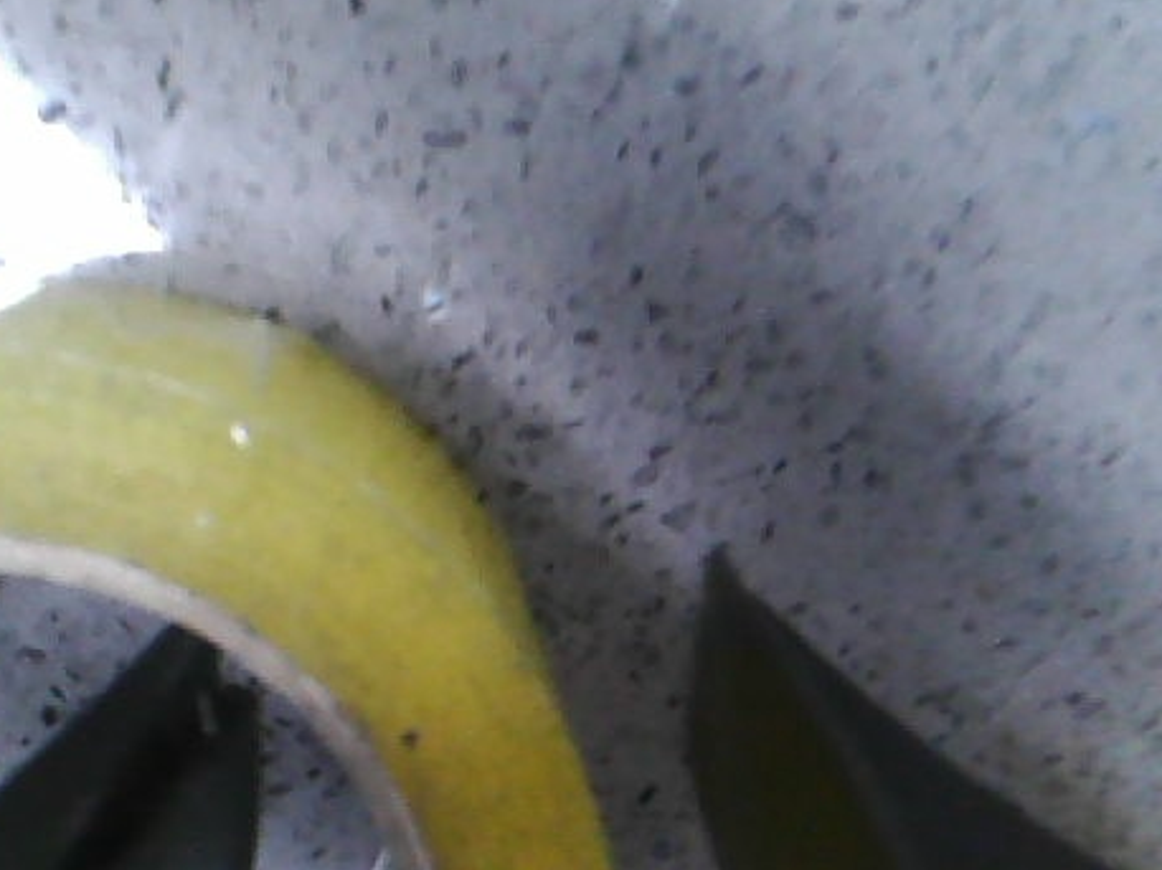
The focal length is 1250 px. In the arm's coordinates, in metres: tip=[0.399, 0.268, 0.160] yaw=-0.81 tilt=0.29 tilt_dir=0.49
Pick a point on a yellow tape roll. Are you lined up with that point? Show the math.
Yellow tape roll: at (138, 447)
Where the gripper would land: (475, 698)
Gap right in the picture ≈ -0.027 m
Gap up in the picture ≈ 0.027 m
Picture right, in the arm's axes = (cos(yaw), sin(yaw)) = (cos(-0.81), sin(-0.81)) = (0.689, -0.724)
Picture up, in the arm's axes = (-sin(yaw), cos(yaw)) = (0.724, 0.689)
Move = gap right × picture right + gap up × picture up = -0.027 × (0.689, -0.724) + 0.027 × (0.724, 0.689) = (0.001, 0.038) m
Target = tip + move = (0.399, 0.268) + (0.001, 0.038) = (0.400, 0.306) m
Distance to move = √(0.001² + 0.038²) = 0.038 m
Lined up (within 0.02 m)? 0.038 ≥ 0.02, so no
